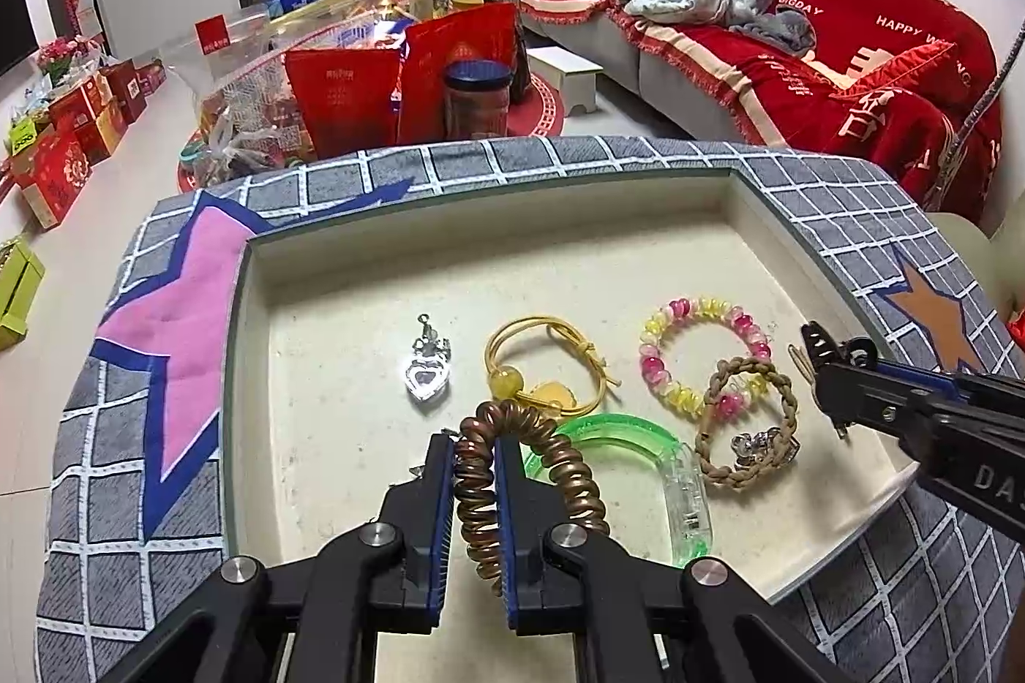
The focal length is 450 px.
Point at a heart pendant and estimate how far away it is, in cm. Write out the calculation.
Position in the image: (427, 361)
Edges: (427, 314), (427, 404)
Size in pixels = 404 − 314 = 90 px
Actual size ≈ 3.7 cm
Depth = focal length × actual size ÷ size in pixels = 450 × 3.7 ÷ 90 = 18.5 cm
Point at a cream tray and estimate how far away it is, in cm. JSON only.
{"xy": [324, 300], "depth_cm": 21.4}
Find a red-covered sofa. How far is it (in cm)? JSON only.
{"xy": [782, 82], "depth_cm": 78.5}
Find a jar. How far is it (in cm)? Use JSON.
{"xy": [475, 98], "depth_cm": 54.9}
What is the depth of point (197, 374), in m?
0.188
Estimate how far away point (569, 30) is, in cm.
152.0
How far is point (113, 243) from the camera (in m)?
1.134
